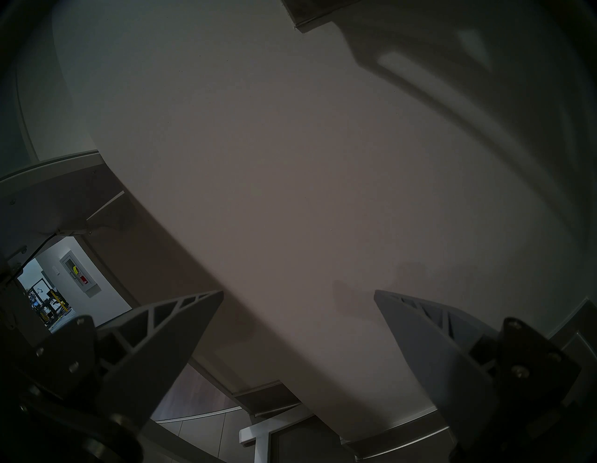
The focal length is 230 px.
Taking depth into account, the surface at (x=114, y=305) and the surface at (x=436, y=137) are 147 in apart.
The camera is separated from the surface at (x=368, y=17) by 8 in.
The camera is separated from the surface at (x=436, y=137) by 10 in.
The z-distance from the camera to the surface at (x=310, y=312) is 14 in.
In this image, the depth of the surface at (x=306, y=38) is roughly 9 in.
